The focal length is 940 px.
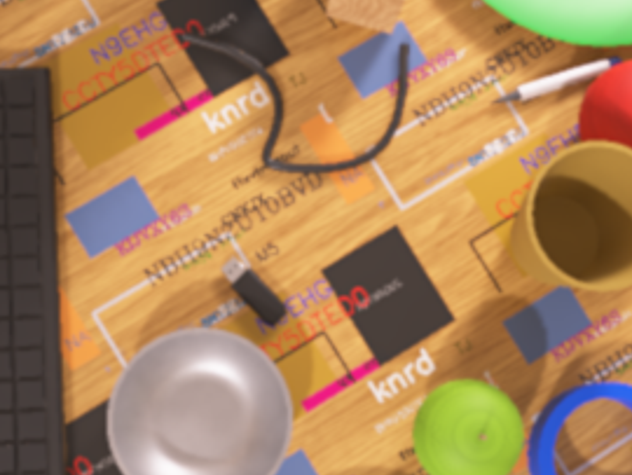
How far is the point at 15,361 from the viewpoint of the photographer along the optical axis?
22.69 inches

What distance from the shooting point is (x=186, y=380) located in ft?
1.942

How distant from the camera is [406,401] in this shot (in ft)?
1.982

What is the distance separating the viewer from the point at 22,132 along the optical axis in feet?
1.962

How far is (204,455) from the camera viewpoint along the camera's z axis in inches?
23.02

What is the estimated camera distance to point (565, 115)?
64.5cm

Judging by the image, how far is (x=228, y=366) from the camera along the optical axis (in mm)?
591
